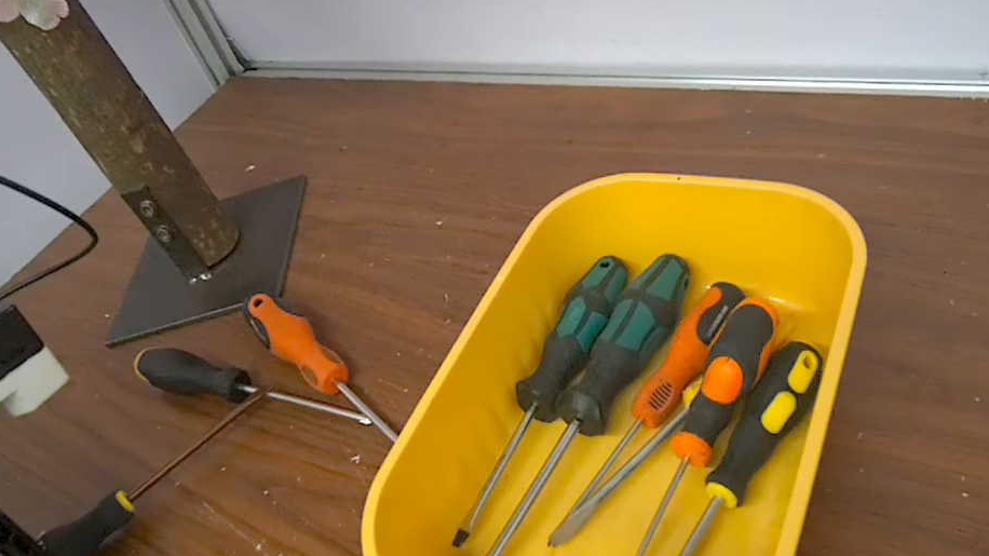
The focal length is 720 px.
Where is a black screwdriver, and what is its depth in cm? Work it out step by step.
Pixel: (585, 308)
Endpoints: (457, 546), (614, 256)
Span in the image = sqrt((614 - 457)^2 + (546 - 256)^2) = 330 px
Real span ≈ 17.0 cm
Distance = focal length * real span / span in the image = 720 * 17.0 / 330 = 37.1 cm
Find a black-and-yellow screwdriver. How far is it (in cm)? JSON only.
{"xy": [787, 389], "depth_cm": 33.3}
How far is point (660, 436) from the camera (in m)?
0.35
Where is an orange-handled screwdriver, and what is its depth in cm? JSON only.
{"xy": [283, 330], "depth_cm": 46.8}
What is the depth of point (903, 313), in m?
0.37
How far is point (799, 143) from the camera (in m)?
0.49
